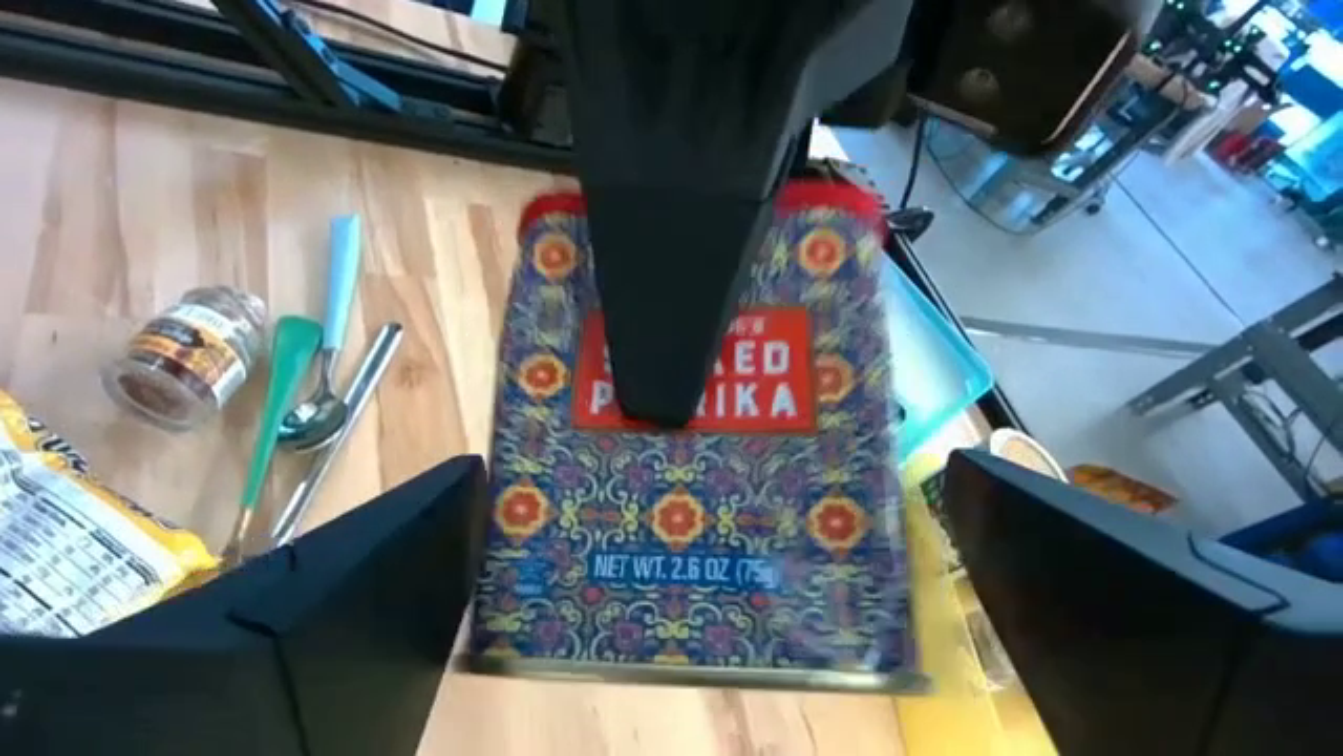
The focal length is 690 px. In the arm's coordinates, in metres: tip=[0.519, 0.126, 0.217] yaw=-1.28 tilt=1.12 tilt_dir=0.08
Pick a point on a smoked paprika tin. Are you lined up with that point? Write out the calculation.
Smoked paprika tin: pixel (697, 544)
Spot straight below the gripper: (738, 491)
Offset right in the picture ≈ -0.009 m
Offset up in the picture ≈ -0.012 m
Picture right, in the arm's axes = (cos(yaw), sin(yaw)) = (cos(-1.28), sin(-1.28)) = (0.287, -0.958)
Picture up, in the arm's axes = (-sin(yaw), cos(yaw)) = (0.958, 0.287)
Move = offset right · picture right + offset up · picture up = -0.009 · (0.287, -0.958) + (-0.012) · (0.958, 0.287) = (-0.014, 0.005) m
Goal = tip + move = (0.519, 0.126) + (-0.014, 0.005) = (0.505, 0.131) m
Length of the move = √((-0.014)² + 0.005²) = 0.015 m
Lined up (within 0.02 m)? 0.015 < 0.02, so yes
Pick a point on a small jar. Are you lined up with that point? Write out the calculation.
Small jar: pixel (183, 368)
Spot straight below the gripper: (738, 491)
Offset right in the picture ≈ -0.145 m
Offset up in the picture ≈ 0.121 m
Picture right, in the arm's axes = (cos(yaw), sin(yaw)) = (cos(-1.28), sin(-1.28)) = (0.287, -0.958)
Picture up, in the arm's axes = (-sin(yaw), cos(yaw)) = (0.958, 0.287)
Move = offset right · picture right + offset up · picture up = -0.145 · (0.287, -0.958) + 0.121 · (0.958, 0.287) = (0.074, 0.174) m
Goal = tip + move = (0.519, 0.126) + (0.074, 0.174) = (0.593, 0.300) m
Length of the move = √(0.074² + 0.174²) = 0.189 m
Lined up (within 0.02 m)? 0.189 ≥ 0.02, so no
